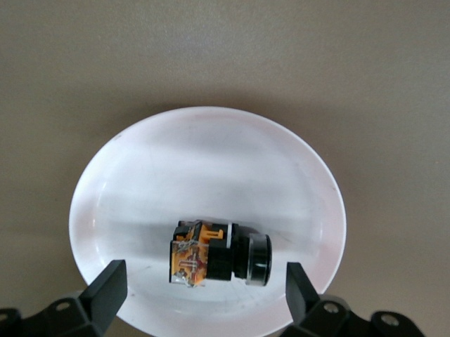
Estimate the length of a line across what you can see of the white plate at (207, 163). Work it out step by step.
Real size ≈ 18.0 cm
Edge pixels: (69, 221), (344, 221)
Size in the image = 344 − 69 = 275 px
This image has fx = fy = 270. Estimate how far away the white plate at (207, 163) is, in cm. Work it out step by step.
Distance = focal length × real size / size in the image = 270 × 18.0 / 275 = 17.7 cm
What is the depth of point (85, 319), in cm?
9.5
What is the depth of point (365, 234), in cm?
20.6
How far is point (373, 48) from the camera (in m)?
0.164
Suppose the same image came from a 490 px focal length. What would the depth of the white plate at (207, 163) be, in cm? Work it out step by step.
Distance = focal length × real size / size in the image = 490 × 18.0 / 275 = 32.1 cm
